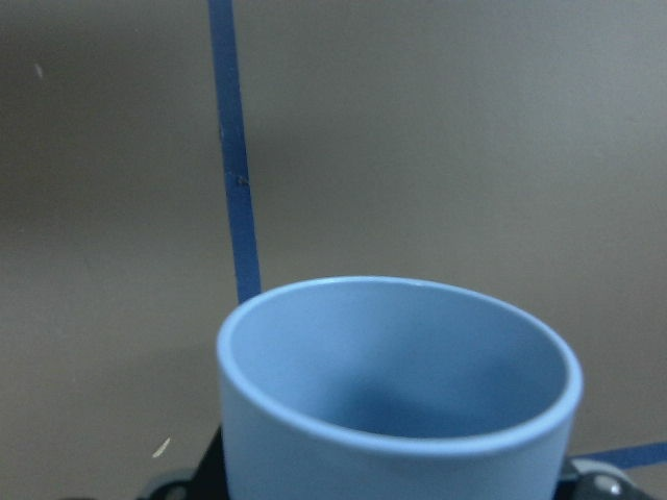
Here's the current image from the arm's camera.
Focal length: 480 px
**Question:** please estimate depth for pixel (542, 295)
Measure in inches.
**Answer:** Somewhere near 8.6 inches.

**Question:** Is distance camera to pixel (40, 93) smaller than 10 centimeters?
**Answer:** No.

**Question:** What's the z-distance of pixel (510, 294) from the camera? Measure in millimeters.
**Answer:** The depth is 216 millimeters.

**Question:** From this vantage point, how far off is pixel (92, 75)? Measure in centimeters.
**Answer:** Close to 19.5 centimeters.

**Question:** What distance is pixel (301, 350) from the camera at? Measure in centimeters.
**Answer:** About 13.0 centimeters from the camera.

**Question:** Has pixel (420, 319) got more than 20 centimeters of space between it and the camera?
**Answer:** No.

